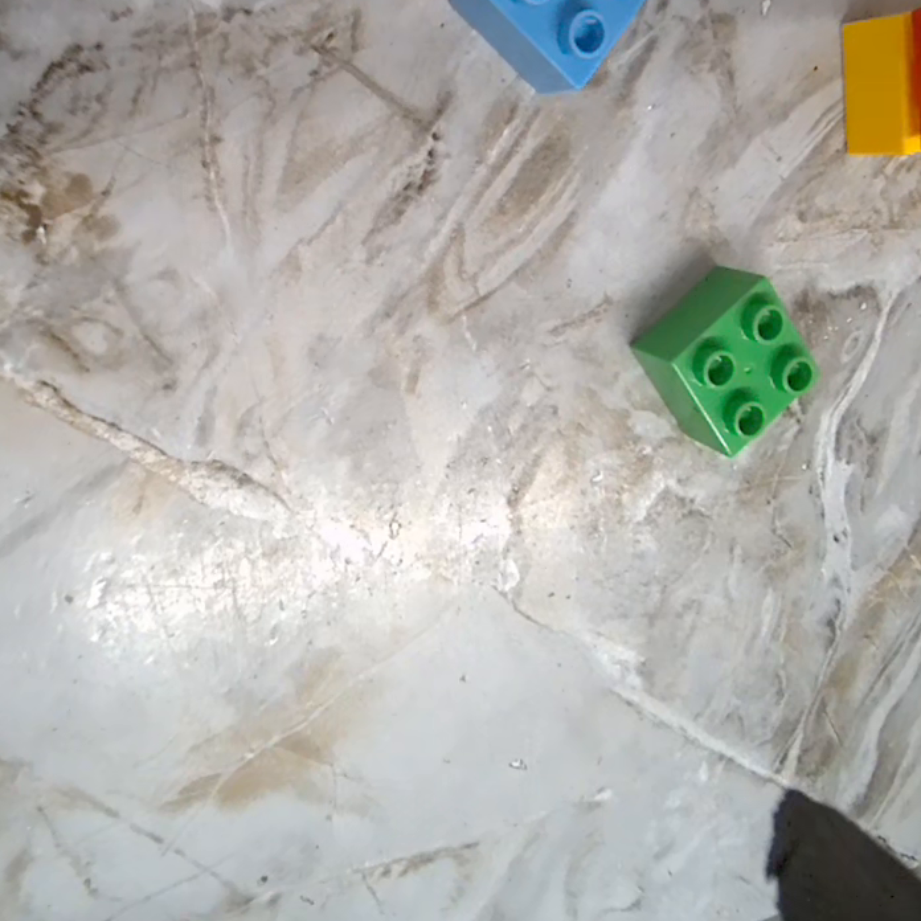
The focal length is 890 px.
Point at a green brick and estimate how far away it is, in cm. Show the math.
Location: (724, 355)
Endpoints: (677, 302), (779, 413)
Span in the image = sqrt((779 - 677)^2 + (413 - 302)^2) = 151 px
Actual span ≈ 3.6 cm
Depth = focal length * actual span / span in the image = 890 * 3.6 / 151 = 21.2 cm
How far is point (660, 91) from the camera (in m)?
0.223
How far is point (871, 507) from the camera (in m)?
0.265
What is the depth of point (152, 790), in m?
0.231
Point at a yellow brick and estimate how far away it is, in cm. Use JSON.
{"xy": [883, 129], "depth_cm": 22.6}
